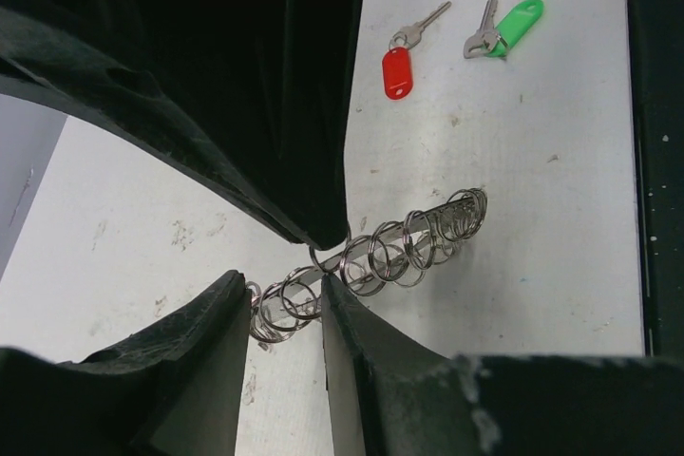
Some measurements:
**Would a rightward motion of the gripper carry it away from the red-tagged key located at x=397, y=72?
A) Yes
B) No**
B)

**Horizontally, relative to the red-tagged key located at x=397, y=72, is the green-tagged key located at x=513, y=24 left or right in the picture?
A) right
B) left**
A)

